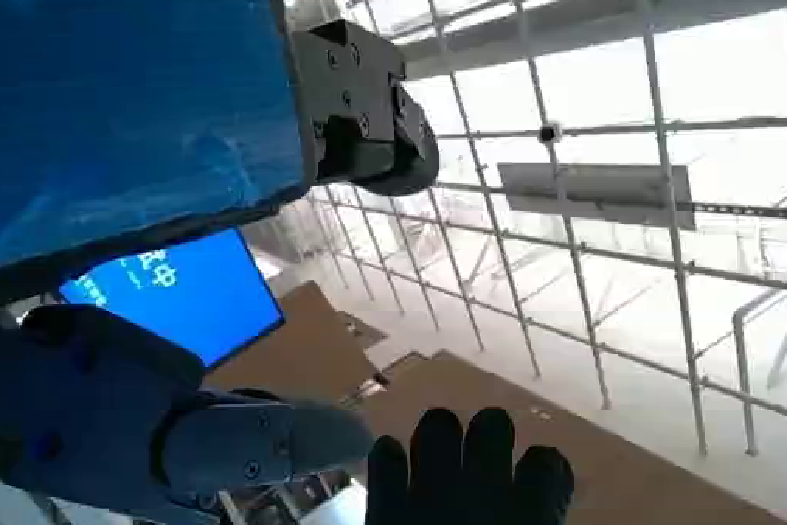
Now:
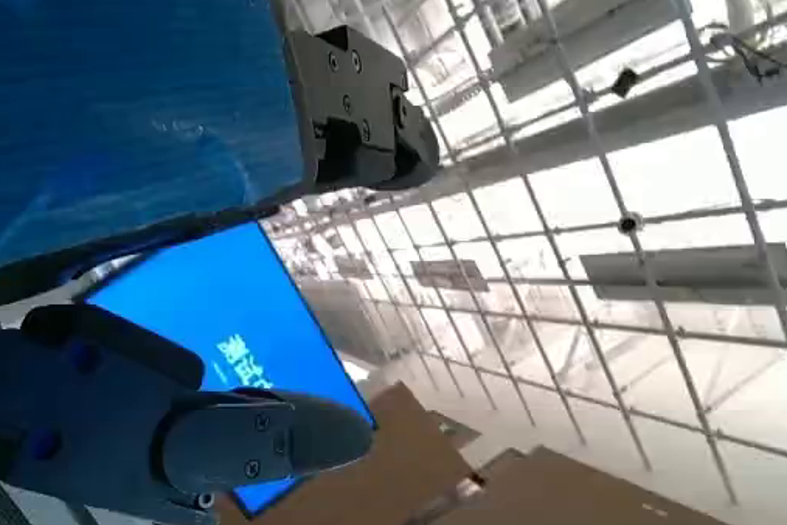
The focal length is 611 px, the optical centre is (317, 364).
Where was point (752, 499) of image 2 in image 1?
[622, 405]
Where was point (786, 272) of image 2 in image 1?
[683, 195]
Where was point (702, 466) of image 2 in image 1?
[585, 375]
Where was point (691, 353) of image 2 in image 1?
[589, 268]
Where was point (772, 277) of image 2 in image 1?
[670, 199]
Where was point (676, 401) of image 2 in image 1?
[569, 313]
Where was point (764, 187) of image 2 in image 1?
[677, 107]
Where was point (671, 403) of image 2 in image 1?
[565, 314]
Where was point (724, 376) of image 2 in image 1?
[615, 292]
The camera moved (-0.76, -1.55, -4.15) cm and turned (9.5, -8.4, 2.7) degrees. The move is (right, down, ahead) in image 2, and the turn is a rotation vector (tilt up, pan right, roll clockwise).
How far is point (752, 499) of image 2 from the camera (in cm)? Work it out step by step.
Same point in image 1: (622, 405)
Lens distortion: small
Without the rotation = (622, 405) rotated by (-9.5, 8.4, -2.7) degrees = (758, 499)
Parallax in x = 758 − 752 = 6 px, too small to triangulate
Depth by eye ≈ 281.4 cm
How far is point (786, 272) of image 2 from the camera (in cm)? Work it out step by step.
Same point in image 1: (683, 195)
Lens distortion: small
Without the rotation = (683, 195) rotated by (-9.5, 8.4, -2.7) degrees = (794, 268)
Parallax in x = 794 − 786 = 8 px, too small to triangulate
Depth by eye ≈ 248.3 cm
